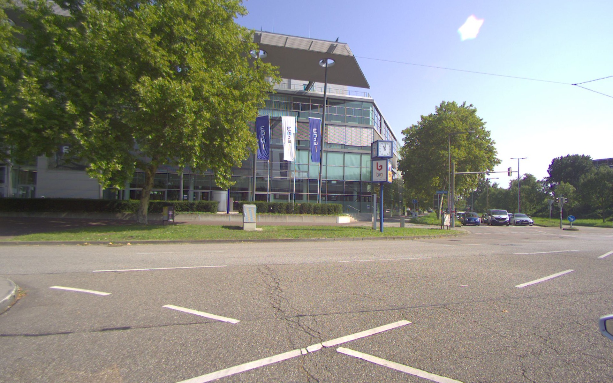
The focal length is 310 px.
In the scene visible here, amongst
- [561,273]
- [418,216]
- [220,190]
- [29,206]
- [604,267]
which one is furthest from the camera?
[220,190]

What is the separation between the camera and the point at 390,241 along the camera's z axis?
558 inches

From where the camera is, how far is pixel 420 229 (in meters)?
19.9

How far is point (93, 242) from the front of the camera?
40.6ft

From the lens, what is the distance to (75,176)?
117 ft

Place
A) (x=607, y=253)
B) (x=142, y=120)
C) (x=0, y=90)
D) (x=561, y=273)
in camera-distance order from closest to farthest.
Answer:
(x=561, y=273) < (x=607, y=253) < (x=142, y=120) < (x=0, y=90)

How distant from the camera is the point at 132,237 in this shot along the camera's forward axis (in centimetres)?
1318

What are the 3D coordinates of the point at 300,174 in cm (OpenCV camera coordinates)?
(-116, -259, 4359)

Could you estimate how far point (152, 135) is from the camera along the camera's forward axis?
16786 millimetres

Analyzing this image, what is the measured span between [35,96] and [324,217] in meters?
22.1

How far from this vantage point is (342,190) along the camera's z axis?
44706 mm

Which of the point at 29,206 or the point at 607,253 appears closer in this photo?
the point at 607,253

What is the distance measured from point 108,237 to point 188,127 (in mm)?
6045

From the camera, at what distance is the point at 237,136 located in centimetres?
1829

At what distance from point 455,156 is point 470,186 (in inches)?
1377

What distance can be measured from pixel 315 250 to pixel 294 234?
4458mm

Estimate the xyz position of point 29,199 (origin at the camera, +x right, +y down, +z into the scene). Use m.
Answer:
(-22.11, 0.46, 24.85)

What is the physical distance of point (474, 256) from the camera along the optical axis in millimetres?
9175

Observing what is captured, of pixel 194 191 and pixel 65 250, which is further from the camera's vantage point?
pixel 194 191

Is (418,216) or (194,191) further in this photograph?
(194,191)

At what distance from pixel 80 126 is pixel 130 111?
2469 mm

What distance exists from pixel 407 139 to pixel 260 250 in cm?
3744

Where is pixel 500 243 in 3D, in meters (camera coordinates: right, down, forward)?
(7.74, 1.93, 12.73)
